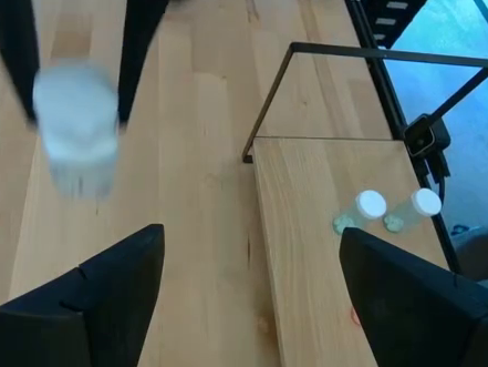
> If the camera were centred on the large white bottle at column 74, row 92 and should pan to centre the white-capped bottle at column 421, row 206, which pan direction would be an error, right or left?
Left.
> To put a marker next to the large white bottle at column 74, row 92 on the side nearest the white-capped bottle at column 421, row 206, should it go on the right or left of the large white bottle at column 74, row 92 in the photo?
Right.
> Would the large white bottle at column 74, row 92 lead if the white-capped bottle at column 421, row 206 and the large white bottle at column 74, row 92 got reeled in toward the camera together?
Yes.
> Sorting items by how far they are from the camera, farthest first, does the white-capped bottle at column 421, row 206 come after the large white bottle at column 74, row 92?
No.
